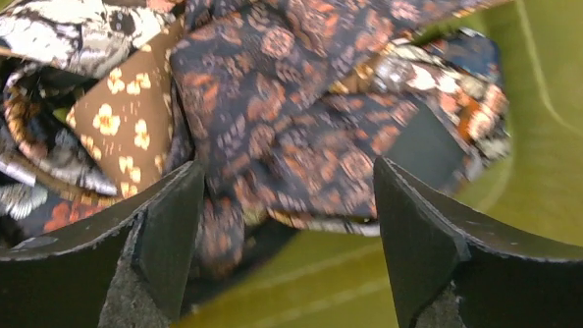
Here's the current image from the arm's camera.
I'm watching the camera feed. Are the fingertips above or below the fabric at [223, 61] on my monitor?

below

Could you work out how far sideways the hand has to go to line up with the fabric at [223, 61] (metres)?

0.031 metres left

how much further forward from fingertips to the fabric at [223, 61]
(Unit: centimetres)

6.0 centimetres

